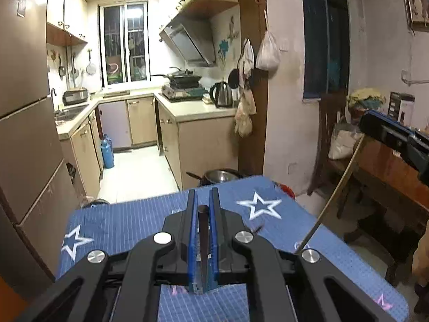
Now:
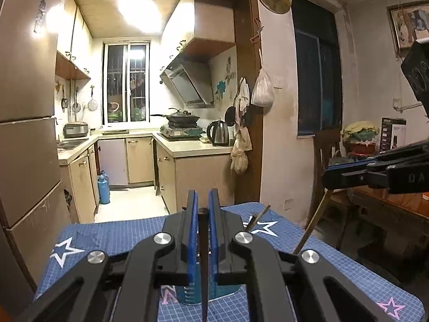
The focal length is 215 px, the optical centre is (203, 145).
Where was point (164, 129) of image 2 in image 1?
[165, 89]
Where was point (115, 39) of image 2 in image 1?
[110, 0]
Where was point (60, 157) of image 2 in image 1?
[60, 131]
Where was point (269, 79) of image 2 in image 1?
[275, 42]
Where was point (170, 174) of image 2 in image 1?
[173, 137]
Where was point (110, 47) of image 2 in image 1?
[106, 9]
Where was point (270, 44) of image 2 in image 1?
[275, 4]
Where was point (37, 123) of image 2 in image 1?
[33, 109]
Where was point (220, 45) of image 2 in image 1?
[222, 4]
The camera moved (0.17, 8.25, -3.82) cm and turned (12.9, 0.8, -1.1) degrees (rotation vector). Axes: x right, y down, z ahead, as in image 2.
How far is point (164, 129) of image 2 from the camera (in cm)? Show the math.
Match in image 1: (165, 89)
Lens distortion: small
With the camera's turn undone = (165, 89) rotated by (-12.9, -0.8, 1.1) degrees = (164, 138)
Disparity in y = 138 - 129 = 9 px, too small to triangulate
Depth by eye ≈ 248.3 cm
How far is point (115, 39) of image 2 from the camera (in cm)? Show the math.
Match in image 1: (110, 0)
Lens distortion: too large to triangulate
Depth by eye ≈ 294.1 cm
